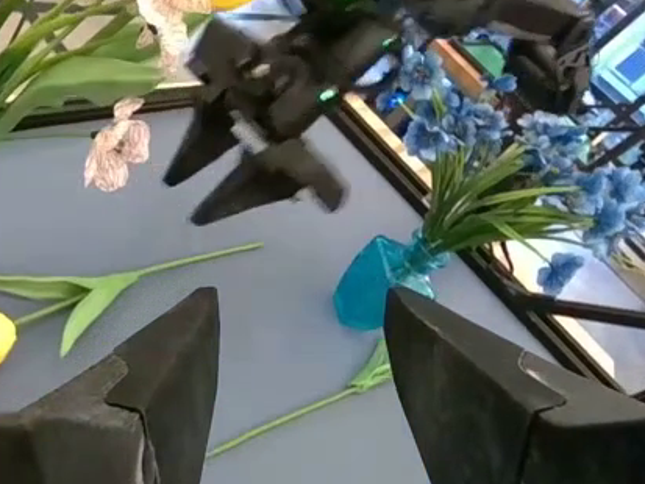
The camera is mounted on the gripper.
Operator: To centre the broad green leaf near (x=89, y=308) in a zoomed-in view, which direction should the image itself be dragged, right or left?
A) left B) right
Robot: B) right
Operator: Which half of the photo should I crop off to remove the broad green leaf, left or right?
A) left B) right
Robot: A) left
